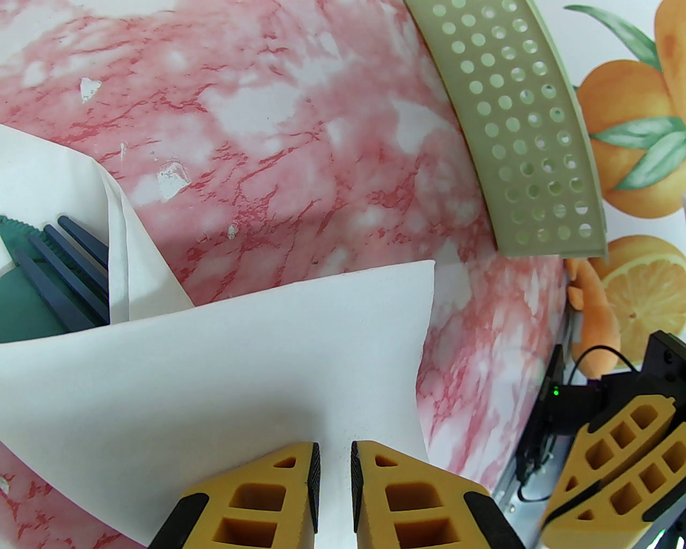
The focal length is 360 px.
1. Compute the lateral displacement of the loosely napkin located at (122, 414) from the center of the fingertips. Report lengths in centimeters. Reply in plain English.
3.6 cm left to line up with the loosely napkin located at (122, 414).
2. Along the viewing direction, how far away is the loosely napkin located at (122, 414), in centimeters? Reply in plain English.
Somewhere near 5.6 cm.
